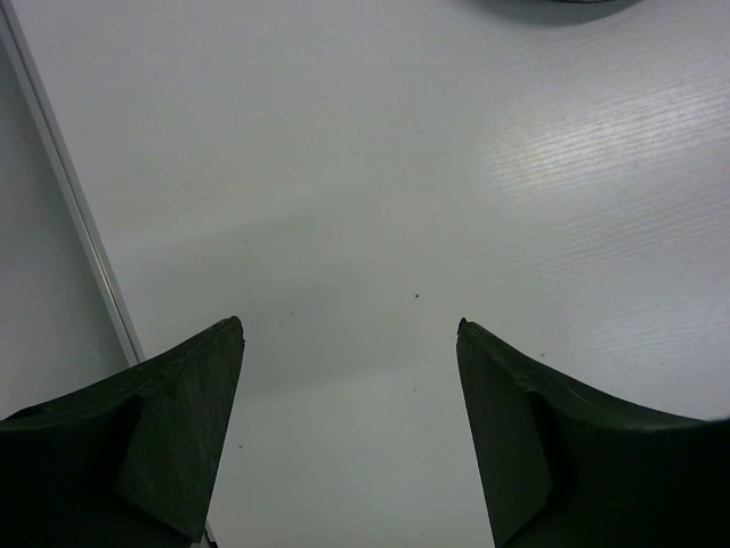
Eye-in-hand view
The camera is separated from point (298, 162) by 346 millimeters.
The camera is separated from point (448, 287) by 347 millimeters.
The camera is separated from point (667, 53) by 299 millimeters.
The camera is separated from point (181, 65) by 346 millimeters.
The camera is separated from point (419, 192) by 338 millimeters.
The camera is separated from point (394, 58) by 324 millimeters.
